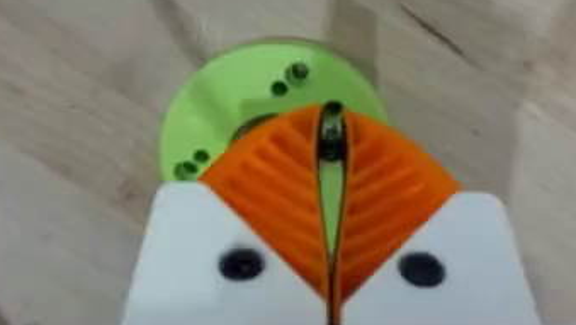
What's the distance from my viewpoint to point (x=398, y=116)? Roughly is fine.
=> I'd say 25cm.
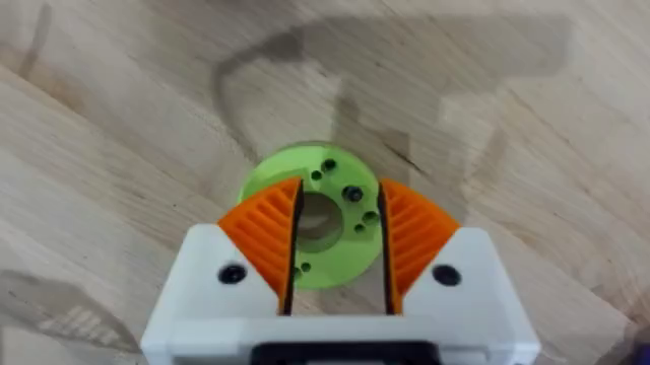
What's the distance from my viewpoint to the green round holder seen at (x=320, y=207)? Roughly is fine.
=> I'd say 23cm.
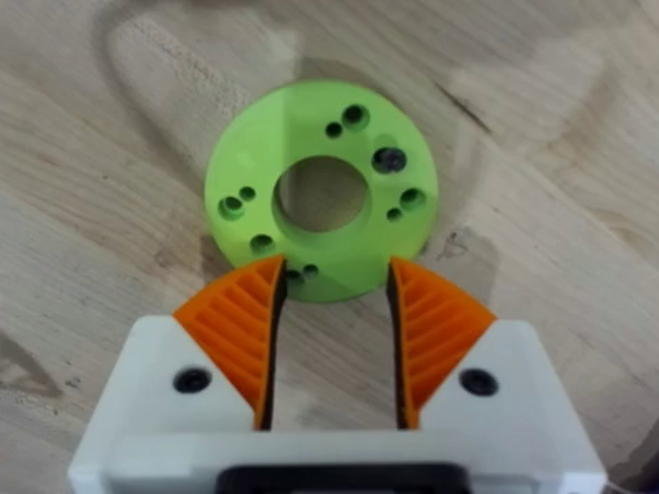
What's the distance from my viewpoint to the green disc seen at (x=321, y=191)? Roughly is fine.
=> I'd say 21cm.
